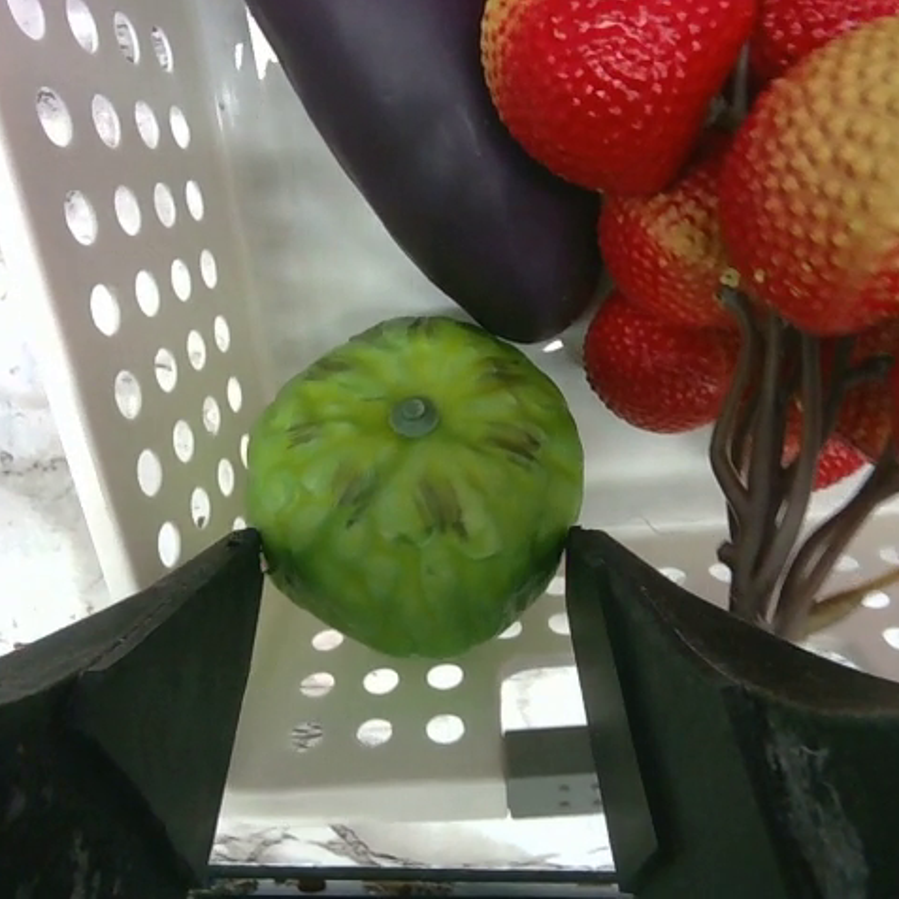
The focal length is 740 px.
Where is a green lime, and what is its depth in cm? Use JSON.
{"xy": [415, 481], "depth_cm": 13.2}
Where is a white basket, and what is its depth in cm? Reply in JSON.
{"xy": [83, 279], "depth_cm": 11.7}
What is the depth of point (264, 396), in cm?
19.5
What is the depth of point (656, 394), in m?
0.153
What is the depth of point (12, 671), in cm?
8.1
